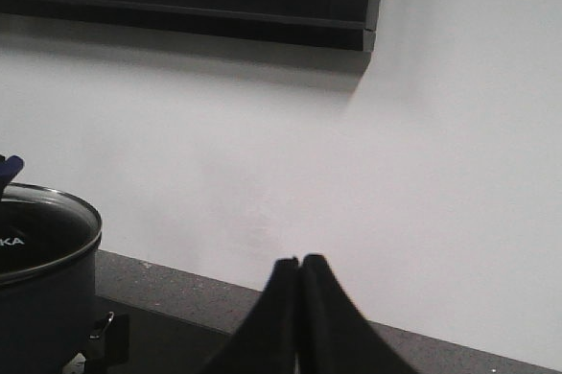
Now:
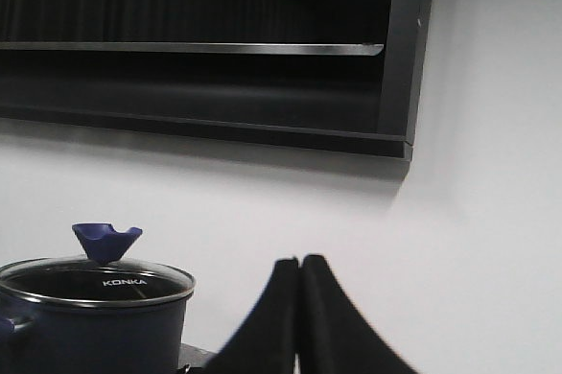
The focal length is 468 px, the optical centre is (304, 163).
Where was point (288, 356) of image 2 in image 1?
on the gripper
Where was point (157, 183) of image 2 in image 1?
[70, 80]
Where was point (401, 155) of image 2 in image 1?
[360, 48]
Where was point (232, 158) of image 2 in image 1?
[156, 48]
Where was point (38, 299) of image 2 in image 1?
out of view
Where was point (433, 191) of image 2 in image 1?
[399, 86]
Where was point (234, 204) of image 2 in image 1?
[165, 105]
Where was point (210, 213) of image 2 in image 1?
[138, 115]
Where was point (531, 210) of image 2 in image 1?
[510, 108]
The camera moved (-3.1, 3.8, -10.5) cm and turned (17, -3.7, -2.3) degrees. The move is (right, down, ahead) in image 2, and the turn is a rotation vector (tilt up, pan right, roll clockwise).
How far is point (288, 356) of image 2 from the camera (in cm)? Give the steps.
In image 1: it moves with the camera, so can't triangulate
Estimated depth ≈ 7.0 cm
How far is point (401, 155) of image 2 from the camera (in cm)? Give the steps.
In image 1: (360, 48)
Lens distortion: small
Corrected for the turn = (360, 48) rotated by (-17, 3.7, 2.3) degrees = (391, 192)
Shift in y = 192 - 155 = 37 px
Pixels from centre = 192 - 163 = 29 px
Depth = (focal length · move down - pixels from centre · move ahead) / shift = (468 · 3.8 - 29 · (-10.5)) / 37 = (1778.4 - (-304.5)) / 37 = 2082.9 / 37 = 56.3 cm
